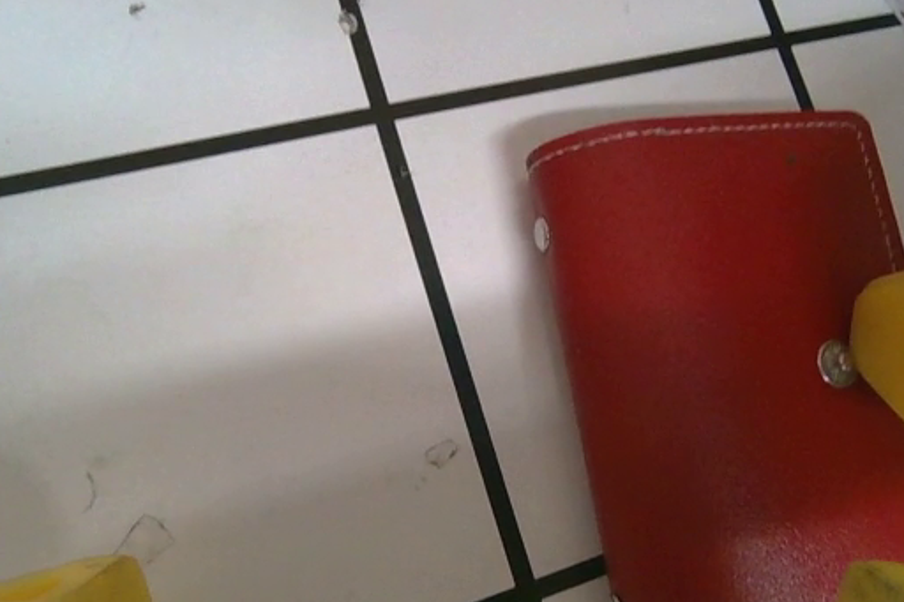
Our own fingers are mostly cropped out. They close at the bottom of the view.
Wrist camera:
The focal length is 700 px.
You're looking through the wrist camera. How would you move to aim straight at the red card holder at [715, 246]?
=> Right by 4.3 cm; up by 2.9 cm
What's the approach distance from the fingertips to the red card holder?
=> 6.0 cm
